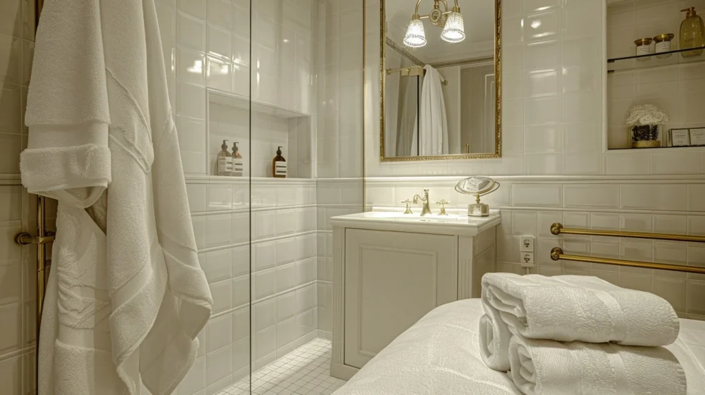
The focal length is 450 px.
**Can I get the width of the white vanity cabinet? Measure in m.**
0.54m

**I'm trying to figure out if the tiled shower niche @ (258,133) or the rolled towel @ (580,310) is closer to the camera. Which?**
The rolled towel

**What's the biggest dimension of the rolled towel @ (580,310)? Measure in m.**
0.36m

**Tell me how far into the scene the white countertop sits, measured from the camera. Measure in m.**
1.92m

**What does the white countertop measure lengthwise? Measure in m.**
0.74m

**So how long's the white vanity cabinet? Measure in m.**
0.88m

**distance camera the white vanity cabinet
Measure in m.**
1.98m

